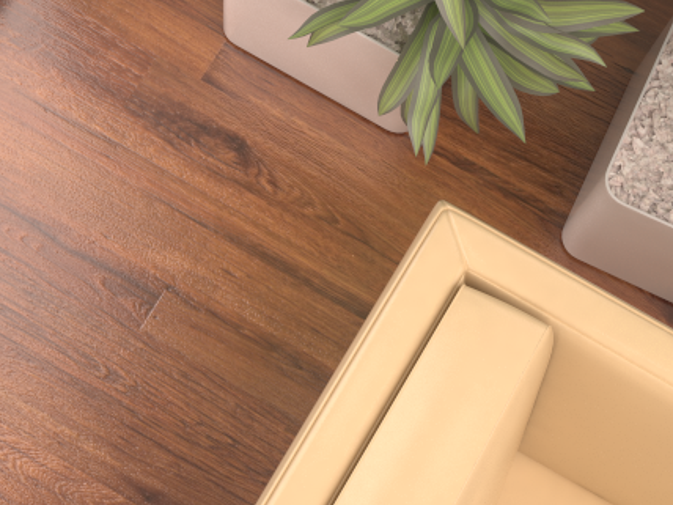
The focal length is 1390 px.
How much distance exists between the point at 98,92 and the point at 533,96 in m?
0.83

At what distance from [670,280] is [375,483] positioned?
1.06 meters

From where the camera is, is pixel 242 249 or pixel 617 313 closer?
pixel 617 313

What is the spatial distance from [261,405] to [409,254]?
31.7 inches

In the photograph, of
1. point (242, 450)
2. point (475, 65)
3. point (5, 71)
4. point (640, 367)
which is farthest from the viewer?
point (5, 71)

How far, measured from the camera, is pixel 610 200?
2.33m

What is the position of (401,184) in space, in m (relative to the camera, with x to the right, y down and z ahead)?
(0.12, -0.12, 2.63)

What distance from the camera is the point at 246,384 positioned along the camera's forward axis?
2.49 m

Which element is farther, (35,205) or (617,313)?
(35,205)

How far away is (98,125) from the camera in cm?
261

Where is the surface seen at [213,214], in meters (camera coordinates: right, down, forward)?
(-0.23, -0.07, 2.58)

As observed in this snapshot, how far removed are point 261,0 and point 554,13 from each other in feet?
2.18

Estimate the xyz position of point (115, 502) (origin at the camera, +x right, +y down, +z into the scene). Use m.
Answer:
(-0.39, 0.44, 2.40)

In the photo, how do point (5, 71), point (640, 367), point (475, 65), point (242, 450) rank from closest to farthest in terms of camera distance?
point (640, 367)
point (475, 65)
point (242, 450)
point (5, 71)

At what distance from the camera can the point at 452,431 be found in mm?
1644

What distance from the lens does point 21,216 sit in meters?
2.55

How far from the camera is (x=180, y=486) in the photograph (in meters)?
2.42

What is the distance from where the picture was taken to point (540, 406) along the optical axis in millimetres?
1935

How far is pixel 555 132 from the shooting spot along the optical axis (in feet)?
8.80

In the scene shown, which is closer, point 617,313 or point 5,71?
point 617,313

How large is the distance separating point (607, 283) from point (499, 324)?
956mm

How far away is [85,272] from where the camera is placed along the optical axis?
252cm

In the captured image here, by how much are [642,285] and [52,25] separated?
1.21 meters
